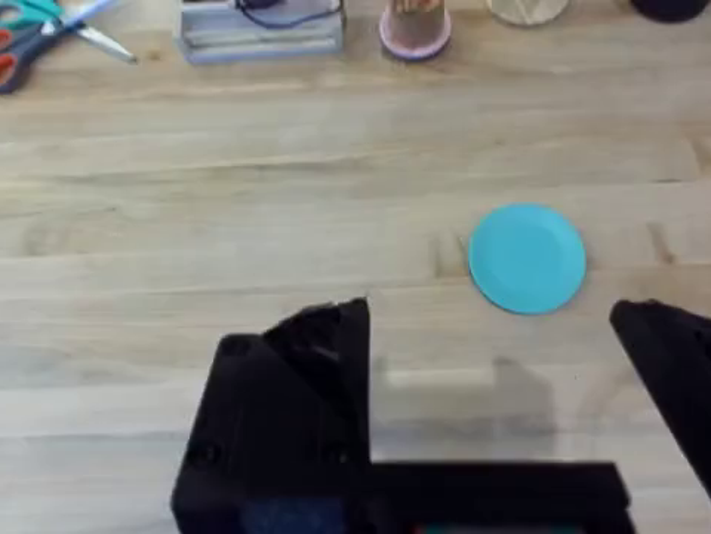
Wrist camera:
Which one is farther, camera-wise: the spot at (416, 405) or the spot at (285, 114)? the spot at (285, 114)
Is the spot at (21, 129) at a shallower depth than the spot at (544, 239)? no
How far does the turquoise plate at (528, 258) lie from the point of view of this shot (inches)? 21 inches
